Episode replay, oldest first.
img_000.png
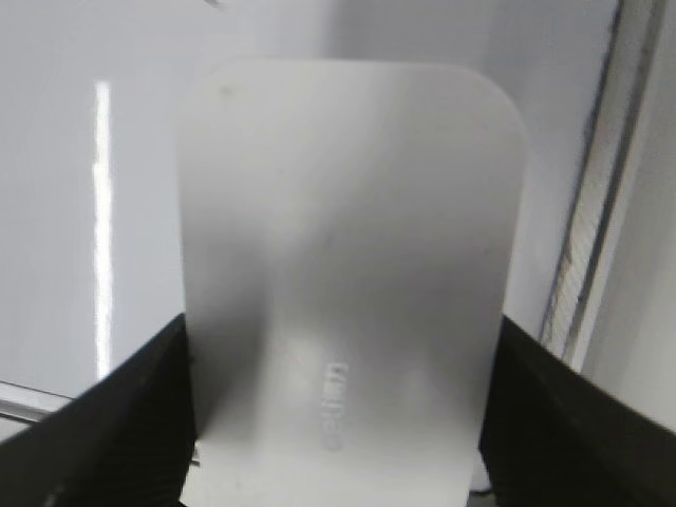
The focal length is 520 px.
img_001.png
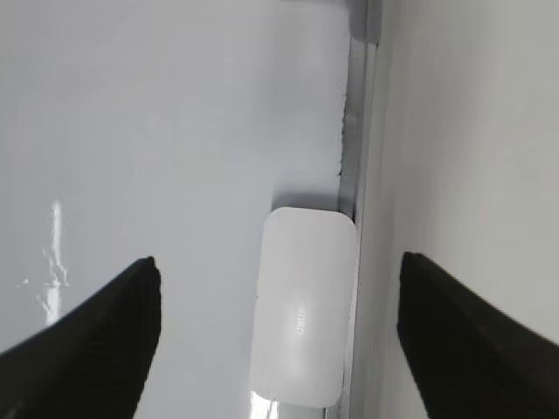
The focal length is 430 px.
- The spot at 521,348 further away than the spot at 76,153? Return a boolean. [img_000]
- False
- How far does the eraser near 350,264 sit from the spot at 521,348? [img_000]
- About 1.4 in
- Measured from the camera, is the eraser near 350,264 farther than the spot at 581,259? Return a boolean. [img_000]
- False
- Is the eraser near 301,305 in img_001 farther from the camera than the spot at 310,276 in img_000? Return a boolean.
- True
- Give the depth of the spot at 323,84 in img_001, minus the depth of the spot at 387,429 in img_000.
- 7.5 in
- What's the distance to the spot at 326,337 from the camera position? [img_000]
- About 3.9 in
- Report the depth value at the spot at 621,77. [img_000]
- About 7.0 in
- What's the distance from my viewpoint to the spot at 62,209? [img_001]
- About 12.7 in
